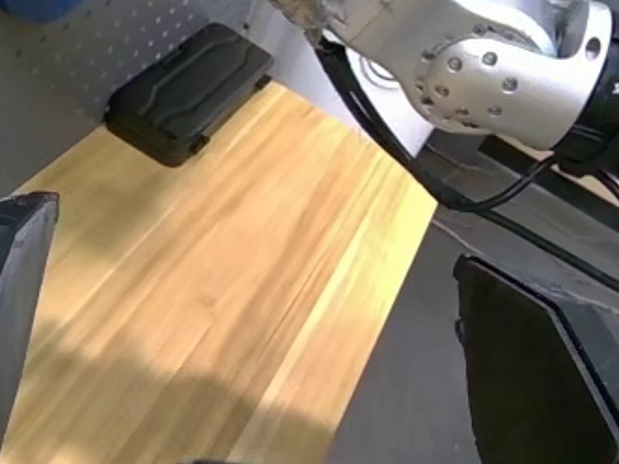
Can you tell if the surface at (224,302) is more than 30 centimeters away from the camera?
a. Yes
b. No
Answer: a
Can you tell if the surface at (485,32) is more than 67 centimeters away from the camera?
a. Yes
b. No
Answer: b
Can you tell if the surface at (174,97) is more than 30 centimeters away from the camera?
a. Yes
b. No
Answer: a
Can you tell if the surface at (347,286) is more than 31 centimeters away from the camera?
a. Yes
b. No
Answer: a
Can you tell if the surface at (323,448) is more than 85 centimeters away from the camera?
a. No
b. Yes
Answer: a
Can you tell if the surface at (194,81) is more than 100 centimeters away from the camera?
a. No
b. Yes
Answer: a
